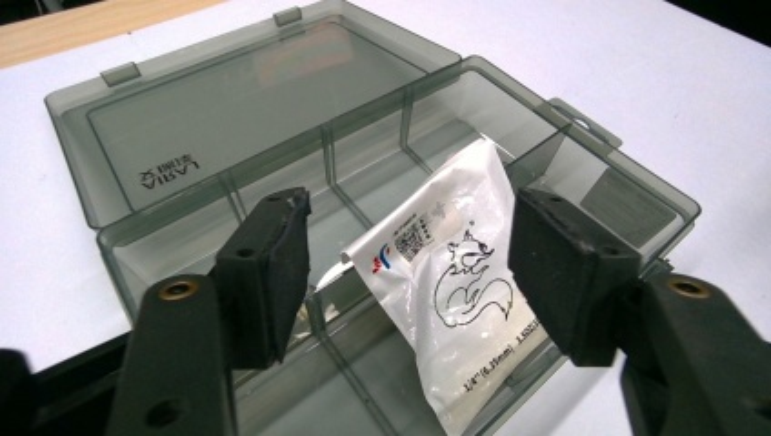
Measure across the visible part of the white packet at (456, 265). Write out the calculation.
Real span ≈ 7.5 cm
Edges: (415, 194), (515, 364)
Span in the image = √((515 - 415)² + (364 - 194)²) = 197 px
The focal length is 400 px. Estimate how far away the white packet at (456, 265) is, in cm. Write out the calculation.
Distance from the camera = focal length · real span / span in the image = 400 · 7.5 / 197 = 15.2 cm
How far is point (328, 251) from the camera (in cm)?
18.2
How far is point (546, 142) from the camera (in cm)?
17.7
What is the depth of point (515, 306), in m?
0.15
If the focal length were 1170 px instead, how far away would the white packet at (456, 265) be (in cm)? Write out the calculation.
Distance from the camera = focal length · real span / span in the image = 1170 · 7.5 / 197 = 44.5 cm
